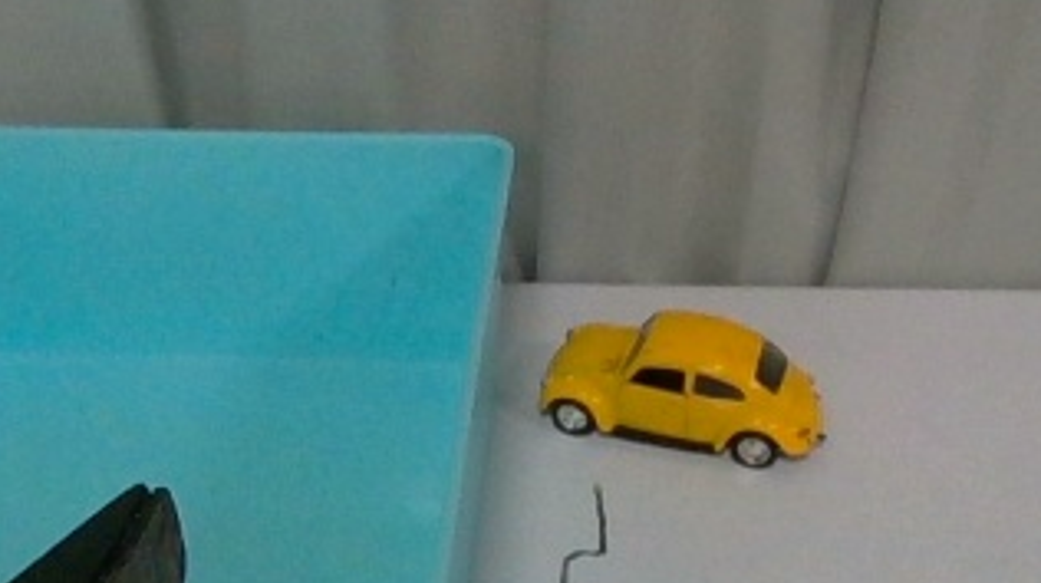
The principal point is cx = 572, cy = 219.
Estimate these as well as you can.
**position of the toy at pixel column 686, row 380 wrt camera, x right, y down, z forward, units inches?**
(1.6, 2.3, 18.6)

